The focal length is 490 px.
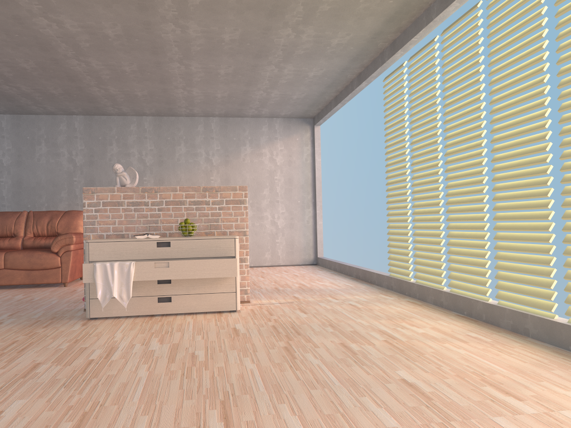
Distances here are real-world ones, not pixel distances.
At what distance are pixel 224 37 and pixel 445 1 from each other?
1987mm

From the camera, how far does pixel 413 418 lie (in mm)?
1757

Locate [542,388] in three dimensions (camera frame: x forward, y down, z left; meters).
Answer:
(2.03, 0.72, -1.06)

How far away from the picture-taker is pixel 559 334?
8.76 feet

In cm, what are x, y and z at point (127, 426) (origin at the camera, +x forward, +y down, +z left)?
(175, 75, 56)

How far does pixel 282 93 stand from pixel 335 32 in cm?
219

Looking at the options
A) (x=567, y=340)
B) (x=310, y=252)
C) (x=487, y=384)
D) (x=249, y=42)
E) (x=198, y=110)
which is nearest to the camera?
(x=487, y=384)

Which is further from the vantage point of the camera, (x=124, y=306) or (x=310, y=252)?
(x=310, y=252)

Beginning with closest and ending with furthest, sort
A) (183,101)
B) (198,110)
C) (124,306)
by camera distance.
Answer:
(124,306) < (183,101) < (198,110)

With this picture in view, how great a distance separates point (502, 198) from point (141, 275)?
2.56m

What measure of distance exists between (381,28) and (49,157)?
5540 mm

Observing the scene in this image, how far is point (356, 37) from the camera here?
15.5 ft

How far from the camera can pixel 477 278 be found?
11.6ft

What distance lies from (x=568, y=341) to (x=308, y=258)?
19.0ft

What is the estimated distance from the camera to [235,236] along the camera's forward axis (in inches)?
157

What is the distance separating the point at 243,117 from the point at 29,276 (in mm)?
3993

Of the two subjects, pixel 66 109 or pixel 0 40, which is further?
pixel 66 109

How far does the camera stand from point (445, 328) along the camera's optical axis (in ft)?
10.5

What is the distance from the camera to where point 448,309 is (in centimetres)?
387

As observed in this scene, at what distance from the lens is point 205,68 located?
5547 millimetres

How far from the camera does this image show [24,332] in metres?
3.40

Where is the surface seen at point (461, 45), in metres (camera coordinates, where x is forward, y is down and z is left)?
(3.64, -1.24, -1.30)

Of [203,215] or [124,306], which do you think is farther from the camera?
[203,215]
